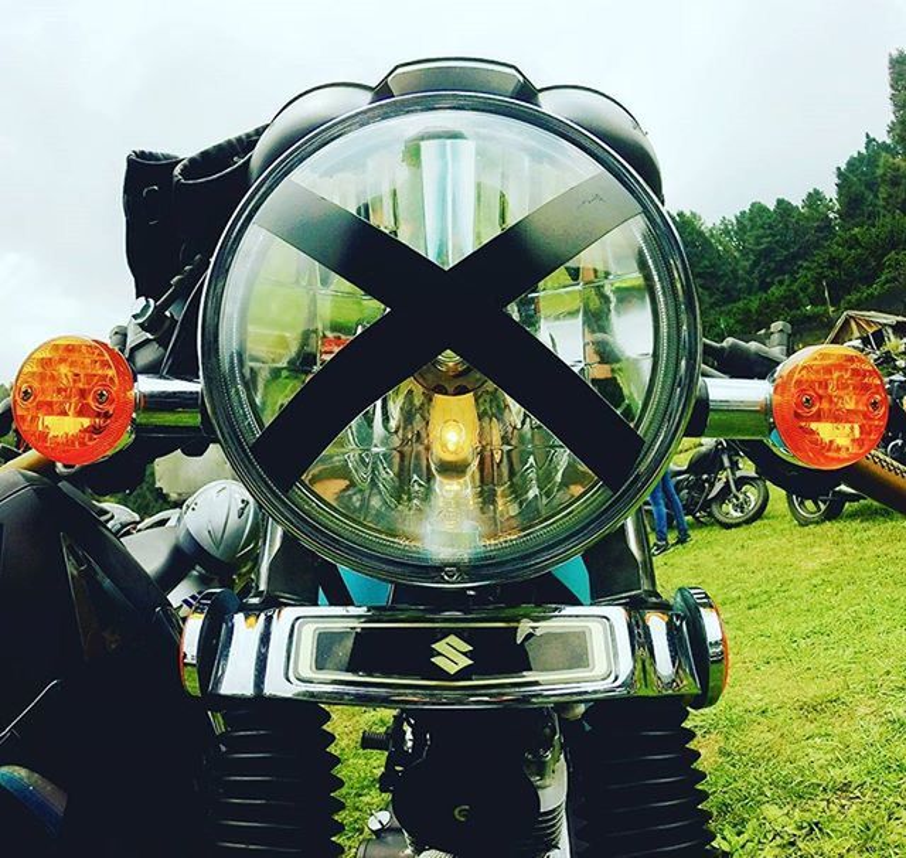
**Question:** What distance is the headlight lens at pixel (449, 414) from the camera at?
**Answer:** About 559 mm

**Question:** Not the length, the width: how wide is the headlight lens at pixel (449, 414)?
**Answer:** About 196 mm

**Question:** What does the chrome headlight rim at pixel (658, 385) measure across?
**Answer:** About 192 mm

**Question:** Looking at the picture, what's the actual width of the orange turn signal at pixel (74, 399)?
**Answer:** About 53 mm

**Question:** Tell me the distance between the camera and the chrome headlight rim at pixel (658, 385).
**Answer:** About 538 mm

**Question:** Tell me how far it is between the chrome headlight rim at pixel (658, 385) and the orange turn signal at pixel (74, 399).
**Answer:** About 241 mm

